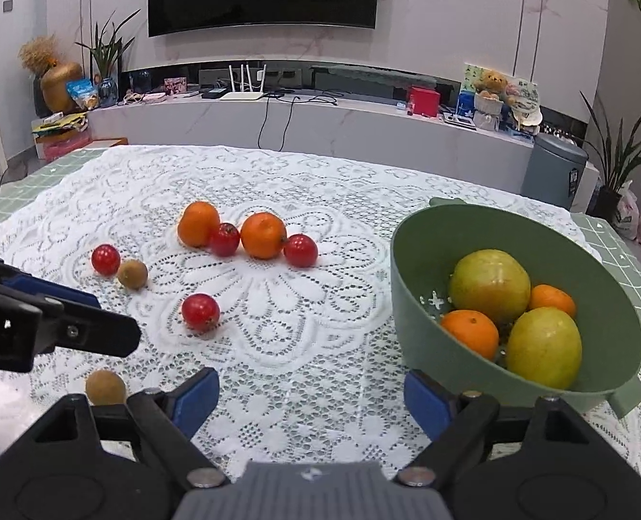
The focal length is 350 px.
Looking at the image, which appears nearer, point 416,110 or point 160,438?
point 160,438

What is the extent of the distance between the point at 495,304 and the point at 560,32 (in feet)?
6.107

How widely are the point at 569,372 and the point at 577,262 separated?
0.354ft

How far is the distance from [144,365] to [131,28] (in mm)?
2246

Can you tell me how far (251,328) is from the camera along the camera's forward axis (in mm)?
267

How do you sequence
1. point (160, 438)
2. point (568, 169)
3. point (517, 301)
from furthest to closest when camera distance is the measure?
point (568, 169), point (517, 301), point (160, 438)

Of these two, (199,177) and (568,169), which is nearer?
(199,177)

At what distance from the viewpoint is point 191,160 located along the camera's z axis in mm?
566

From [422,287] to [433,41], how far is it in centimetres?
164.4

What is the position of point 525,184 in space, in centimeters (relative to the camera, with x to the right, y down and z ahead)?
(89.9, -34.8, 138.1)

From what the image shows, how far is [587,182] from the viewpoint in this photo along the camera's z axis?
1362mm

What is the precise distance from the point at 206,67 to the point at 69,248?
1.779m

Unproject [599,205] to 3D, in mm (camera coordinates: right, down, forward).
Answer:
(1437, -315, 1435)

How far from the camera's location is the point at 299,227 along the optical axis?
39.4 centimetres

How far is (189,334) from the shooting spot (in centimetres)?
25.7

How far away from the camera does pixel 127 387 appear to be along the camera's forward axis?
210 mm

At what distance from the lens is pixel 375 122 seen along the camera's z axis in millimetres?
1495

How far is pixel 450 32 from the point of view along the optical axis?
1.391 meters

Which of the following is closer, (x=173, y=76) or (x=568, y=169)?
(x=568, y=169)

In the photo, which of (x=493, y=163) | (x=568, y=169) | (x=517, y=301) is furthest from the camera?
(x=493, y=163)

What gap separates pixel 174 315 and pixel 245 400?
0.334ft

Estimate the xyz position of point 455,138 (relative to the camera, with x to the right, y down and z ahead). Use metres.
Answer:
(0.591, -0.545, 1.447)

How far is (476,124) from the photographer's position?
4.948 ft
